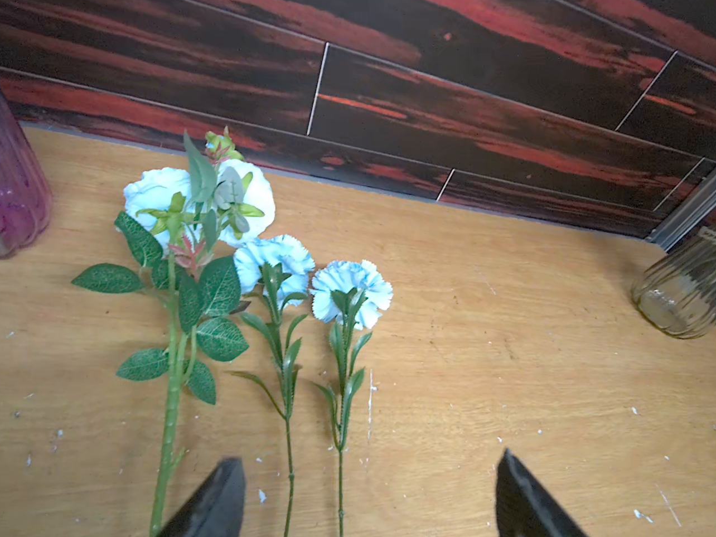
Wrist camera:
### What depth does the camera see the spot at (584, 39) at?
45.2 cm.

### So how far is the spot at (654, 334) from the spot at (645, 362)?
7.5 cm.

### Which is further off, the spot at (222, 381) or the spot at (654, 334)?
The spot at (654, 334).

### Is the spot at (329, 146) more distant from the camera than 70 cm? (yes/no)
No.

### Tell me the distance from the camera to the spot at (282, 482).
24.9 cm.

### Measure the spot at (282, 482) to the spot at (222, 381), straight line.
8.1 cm.

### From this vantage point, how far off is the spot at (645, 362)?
45.4 cm.

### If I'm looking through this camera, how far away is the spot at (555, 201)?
63.2 cm.

